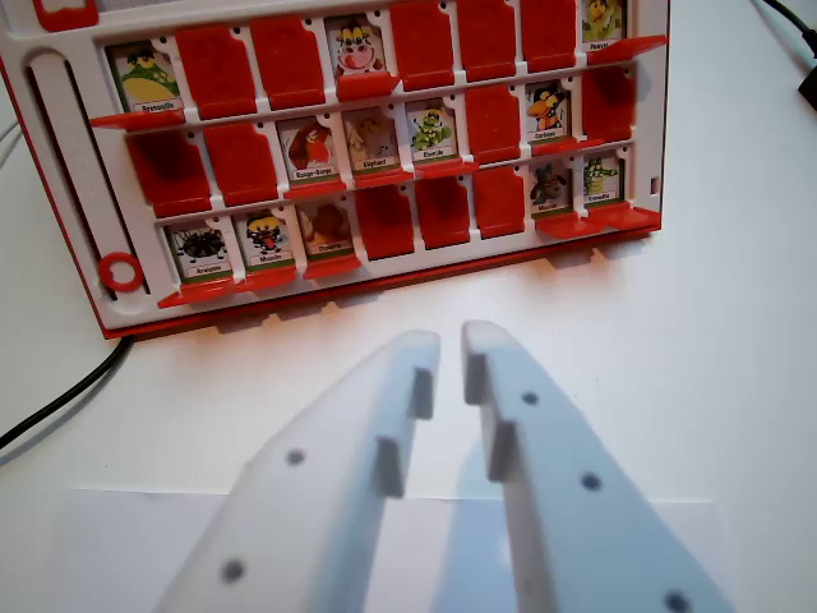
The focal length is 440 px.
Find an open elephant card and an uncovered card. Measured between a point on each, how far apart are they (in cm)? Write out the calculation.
Open elephant card: pixel (370, 141), depth ~ 22.3 cm
Uncovered card: pixel (309, 148), depth ~ 21.9 cm
Difference across the image ~ 3.0 cm
Depth difference = 22.3 - 21.9 = 0.4 cm
Straight-line distance = sqrt(difference across the image**2 + depth difference**2) = sqrt(3.0**2 + 0.4**2) = 3.0 cm
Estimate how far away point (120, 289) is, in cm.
21.7
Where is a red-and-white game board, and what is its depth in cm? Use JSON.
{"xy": [77, 192], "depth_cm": 20.2}
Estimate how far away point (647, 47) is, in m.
0.209
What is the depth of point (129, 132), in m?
0.195
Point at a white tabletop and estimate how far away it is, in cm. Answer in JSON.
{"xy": [715, 358], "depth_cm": 23.5}
